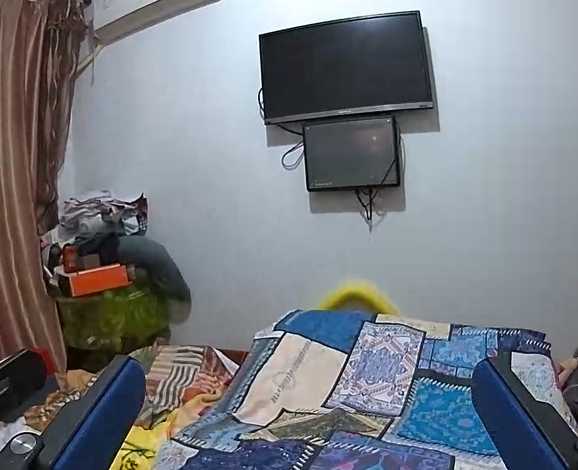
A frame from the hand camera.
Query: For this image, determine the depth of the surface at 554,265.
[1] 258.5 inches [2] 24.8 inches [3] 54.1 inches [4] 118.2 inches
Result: 3
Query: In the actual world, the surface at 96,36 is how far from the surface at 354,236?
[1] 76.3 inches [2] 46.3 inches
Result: 1
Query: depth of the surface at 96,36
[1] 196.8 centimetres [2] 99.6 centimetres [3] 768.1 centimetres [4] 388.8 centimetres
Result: 1
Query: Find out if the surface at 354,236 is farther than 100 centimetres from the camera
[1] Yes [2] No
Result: 1
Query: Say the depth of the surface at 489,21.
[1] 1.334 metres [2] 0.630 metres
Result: 1
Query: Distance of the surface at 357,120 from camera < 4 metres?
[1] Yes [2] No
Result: 1
